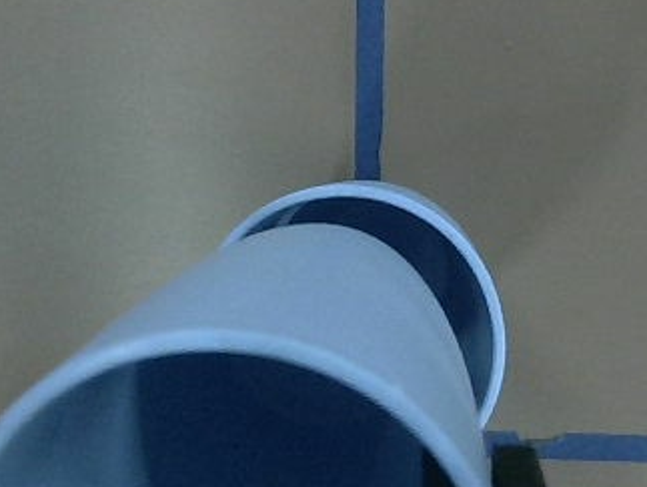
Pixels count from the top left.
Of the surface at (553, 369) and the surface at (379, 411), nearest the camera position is the surface at (379, 411).
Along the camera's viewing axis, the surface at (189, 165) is 34 cm out.
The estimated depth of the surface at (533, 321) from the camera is 33 cm.
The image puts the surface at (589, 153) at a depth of 32 cm.
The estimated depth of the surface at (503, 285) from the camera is 33 cm.
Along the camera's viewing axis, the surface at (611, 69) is 31 cm out.
